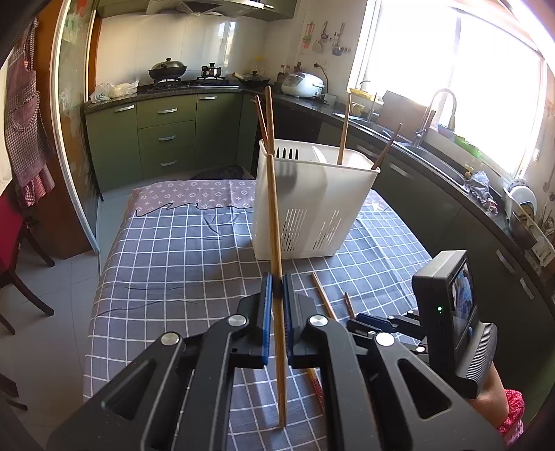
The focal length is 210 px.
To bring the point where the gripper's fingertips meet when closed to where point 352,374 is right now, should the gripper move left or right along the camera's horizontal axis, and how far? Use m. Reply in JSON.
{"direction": "right", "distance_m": 0.024}

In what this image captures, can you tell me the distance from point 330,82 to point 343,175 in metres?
1.736

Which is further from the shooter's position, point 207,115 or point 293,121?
point 207,115

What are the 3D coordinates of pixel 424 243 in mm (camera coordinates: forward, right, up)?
(765, 647, -71)

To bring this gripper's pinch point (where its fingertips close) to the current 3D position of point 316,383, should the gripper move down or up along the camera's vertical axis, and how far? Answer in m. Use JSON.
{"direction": "down", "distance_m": 0.134}

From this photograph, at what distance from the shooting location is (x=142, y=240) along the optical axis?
294 millimetres

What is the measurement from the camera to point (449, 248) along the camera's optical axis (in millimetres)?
666

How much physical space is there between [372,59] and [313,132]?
960 millimetres

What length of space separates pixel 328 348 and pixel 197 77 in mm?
2283

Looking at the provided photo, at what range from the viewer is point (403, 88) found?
1.082m

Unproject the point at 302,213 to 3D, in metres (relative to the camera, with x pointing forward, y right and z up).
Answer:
(0.257, 0.032, 0.017)

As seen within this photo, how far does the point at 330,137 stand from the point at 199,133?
110.0 centimetres

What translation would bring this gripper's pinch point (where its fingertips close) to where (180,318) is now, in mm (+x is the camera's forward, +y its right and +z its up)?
(88, -113, -74)

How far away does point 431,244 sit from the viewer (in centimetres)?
73.6

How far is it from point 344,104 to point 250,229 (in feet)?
5.157

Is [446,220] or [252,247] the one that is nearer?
[252,247]

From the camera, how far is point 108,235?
1.130 metres

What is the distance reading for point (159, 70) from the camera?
1.117 m

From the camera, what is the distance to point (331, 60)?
4.422 feet

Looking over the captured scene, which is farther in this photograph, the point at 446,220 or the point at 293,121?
the point at 293,121

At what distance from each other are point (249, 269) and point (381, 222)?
32.3cm

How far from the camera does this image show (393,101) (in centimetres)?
111.3

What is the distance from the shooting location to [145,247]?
0.285 metres

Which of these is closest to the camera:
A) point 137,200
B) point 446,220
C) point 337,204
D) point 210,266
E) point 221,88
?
point 337,204

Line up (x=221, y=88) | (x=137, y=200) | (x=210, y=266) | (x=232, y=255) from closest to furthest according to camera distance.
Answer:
(x=210, y=266)
(x=232, y=255)
(x=137, y=200)
(x=221, y=88)

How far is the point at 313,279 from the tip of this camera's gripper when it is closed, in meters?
0.181

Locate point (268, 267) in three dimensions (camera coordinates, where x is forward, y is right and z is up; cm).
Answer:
(30.3, -1.0, -5.7)
